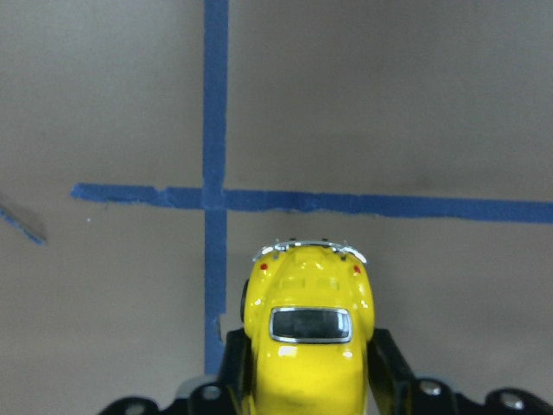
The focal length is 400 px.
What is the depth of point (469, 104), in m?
0.169
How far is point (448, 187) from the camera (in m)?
0.176
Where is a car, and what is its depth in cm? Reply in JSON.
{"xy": [307, 332], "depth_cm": 12.8}
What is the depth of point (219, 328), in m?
0.190
